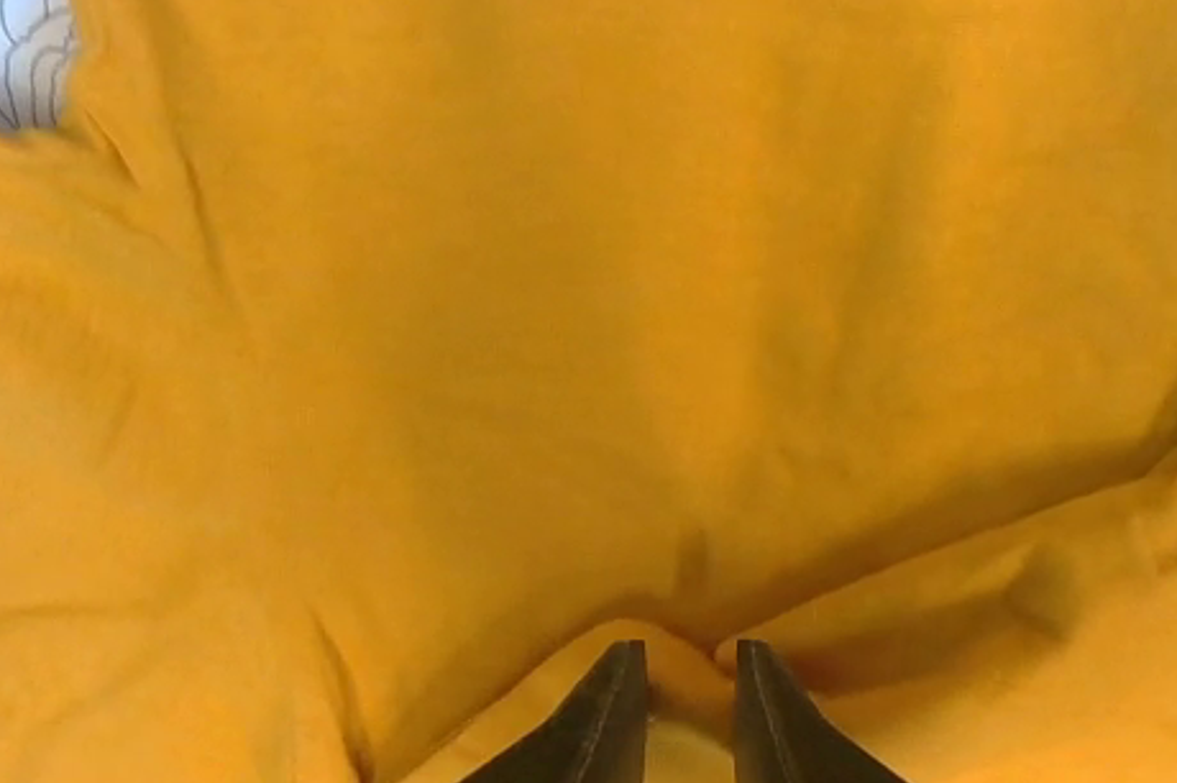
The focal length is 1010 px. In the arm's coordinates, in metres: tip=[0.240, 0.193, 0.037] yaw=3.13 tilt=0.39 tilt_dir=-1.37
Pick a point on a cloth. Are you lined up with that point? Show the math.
Cloth: at (971, 305)
Spot straight below the gripper: (700, 584)
Error right in the image ≈ 0.038 m
Error up in the image ≈ 0.048 m
Image right, in the arm's axes = (cos(yaw), sin(yaw)) = (cos(3.13), sin(3.13)) = (-1.000, 0.012)
Image up, in the arm's axes = (-sin(yaw), cos(yaw)) = (-0.012, -1.000)
Move = error right × image right + error up × image up = 0.038 × (-1.000, 0.012) + 0.048 × (-0.012, -1.000) = (-0.039, -0.048) m
Goal = tip + move = (0.240, 0.193) + (-0.039, -0.048) = (0.201, 0.145) m
Length of the move = √((-0.039)² + (-0.048)²) = 0.062 m
Lined up (within 0.02 m)? 0.062 ≥ 0.02, so no
